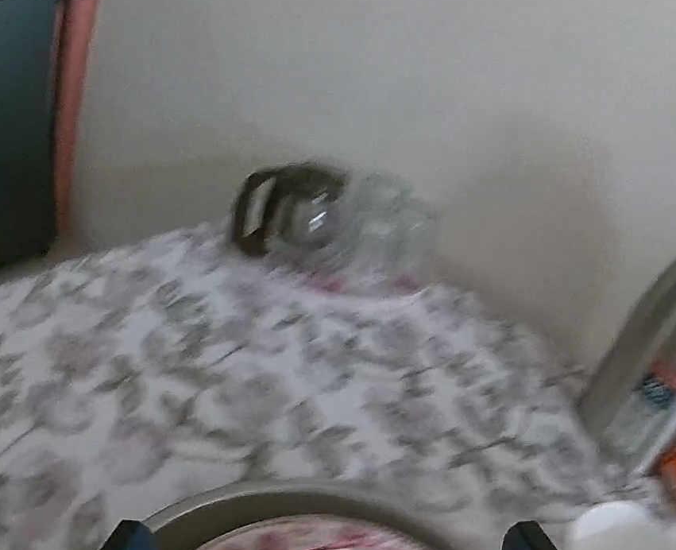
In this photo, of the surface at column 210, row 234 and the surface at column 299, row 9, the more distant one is the surface at column 299, row 9.
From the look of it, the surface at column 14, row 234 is 117.8 cm from the camera.
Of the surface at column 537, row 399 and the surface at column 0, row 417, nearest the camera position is the surface at column 0, row 417.
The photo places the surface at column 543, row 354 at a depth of 56.8 cm.
